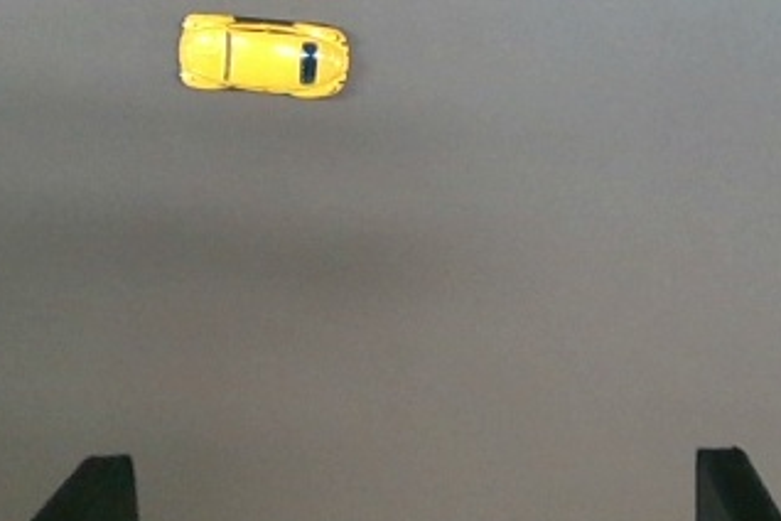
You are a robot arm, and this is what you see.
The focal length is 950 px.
lens-to-yellow beetle car distance: 577 mm
object width the yellow beetle car: 44 mm
the yellow beetle car actual length: 102 mm
